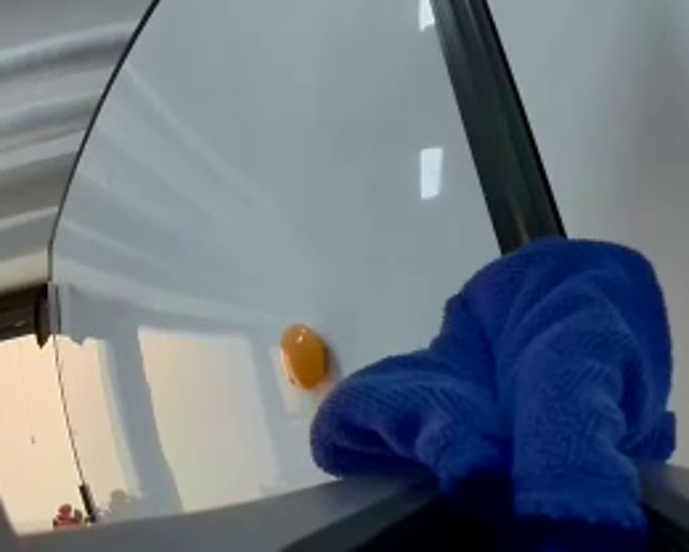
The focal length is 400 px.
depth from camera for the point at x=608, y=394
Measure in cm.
7.2 cm.

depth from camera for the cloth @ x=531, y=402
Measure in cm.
7.9 cm.

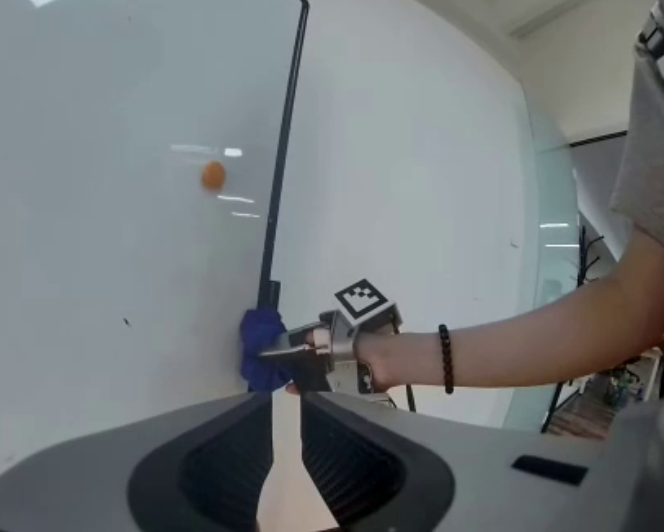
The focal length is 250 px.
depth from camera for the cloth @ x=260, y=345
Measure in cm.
32.2 cm.

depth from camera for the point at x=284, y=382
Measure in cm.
33.8 cm.

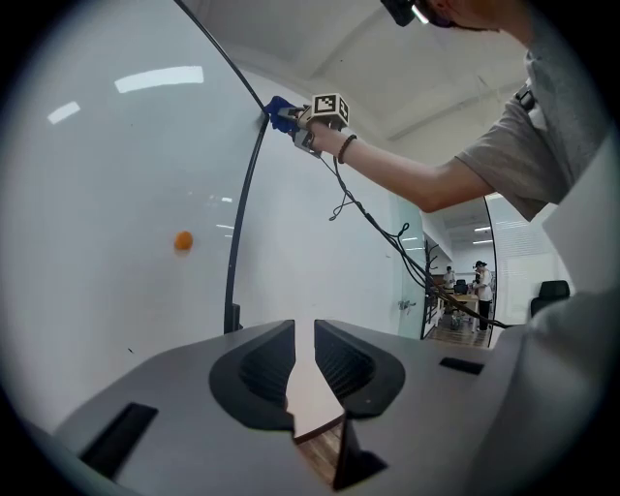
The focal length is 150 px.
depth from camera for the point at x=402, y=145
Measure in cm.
184.6 cm.

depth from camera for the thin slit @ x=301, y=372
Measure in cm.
63.2 cm.

